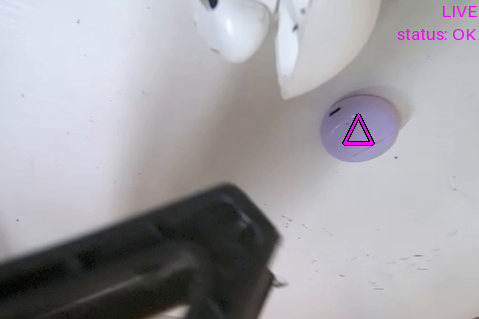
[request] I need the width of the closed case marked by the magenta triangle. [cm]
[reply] 5.0 cm
